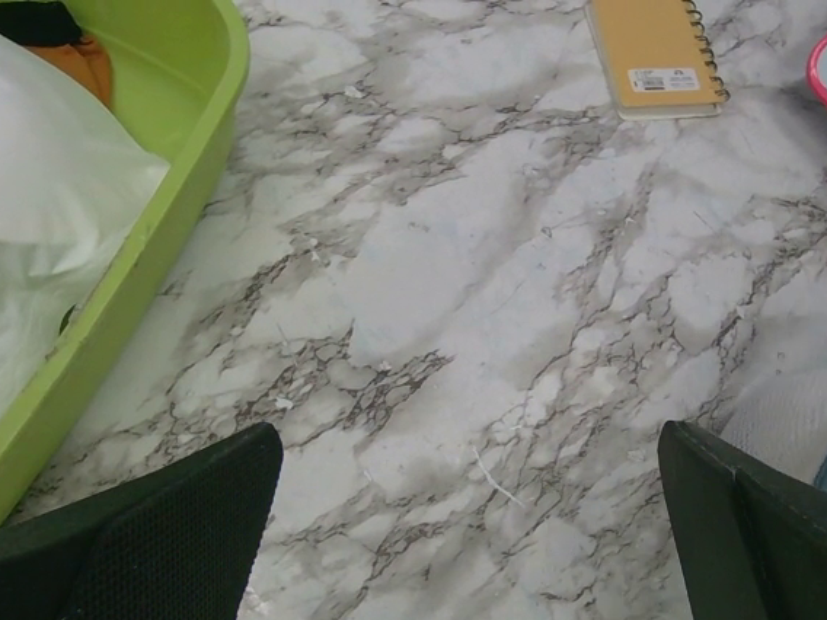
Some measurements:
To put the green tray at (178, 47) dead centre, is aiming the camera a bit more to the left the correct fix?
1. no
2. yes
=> 2. yes
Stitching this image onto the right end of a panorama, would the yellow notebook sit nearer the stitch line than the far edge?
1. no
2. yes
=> 1. no
